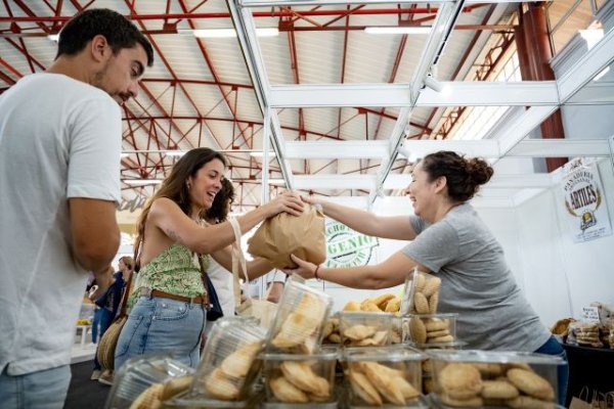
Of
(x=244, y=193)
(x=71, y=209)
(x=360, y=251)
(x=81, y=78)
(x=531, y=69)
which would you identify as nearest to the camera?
(x=71, y=209)

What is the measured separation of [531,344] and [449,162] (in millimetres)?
839

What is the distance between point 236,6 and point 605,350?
3413mm

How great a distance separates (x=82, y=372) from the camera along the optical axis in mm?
5844

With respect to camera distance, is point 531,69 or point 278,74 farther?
point 278,74

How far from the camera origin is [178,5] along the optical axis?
7797 millimetres

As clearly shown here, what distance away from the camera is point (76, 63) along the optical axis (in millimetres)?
1040

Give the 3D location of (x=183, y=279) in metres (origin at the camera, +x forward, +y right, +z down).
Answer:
(1.57, -0.51, 0.31)

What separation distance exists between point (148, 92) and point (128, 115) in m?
1.86

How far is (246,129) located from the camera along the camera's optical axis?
40.4 ft

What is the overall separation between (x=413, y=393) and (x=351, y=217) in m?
1.72

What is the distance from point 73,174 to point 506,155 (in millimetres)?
3779

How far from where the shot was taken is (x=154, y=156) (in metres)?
15.7

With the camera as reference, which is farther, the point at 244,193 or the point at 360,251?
the point at 244,193

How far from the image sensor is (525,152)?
147 inches

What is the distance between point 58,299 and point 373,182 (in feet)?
12.8

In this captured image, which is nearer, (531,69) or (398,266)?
(398,266)

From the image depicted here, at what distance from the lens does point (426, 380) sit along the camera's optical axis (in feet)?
3.17

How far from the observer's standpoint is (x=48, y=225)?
2.87 ft

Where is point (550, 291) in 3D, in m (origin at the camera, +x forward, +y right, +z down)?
(4.86, 3.09, 1.11)

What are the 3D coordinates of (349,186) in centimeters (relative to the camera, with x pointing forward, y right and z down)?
(450, 50, -21)

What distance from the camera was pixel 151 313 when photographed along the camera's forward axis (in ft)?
4.83

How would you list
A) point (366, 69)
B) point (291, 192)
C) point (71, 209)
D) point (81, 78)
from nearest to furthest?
point (71, 209)
point (81, 78)
point (291, 192)
point (366, 69)
